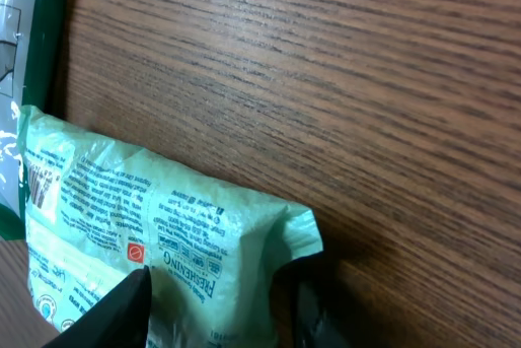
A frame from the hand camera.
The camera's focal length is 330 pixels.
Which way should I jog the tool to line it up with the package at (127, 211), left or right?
left
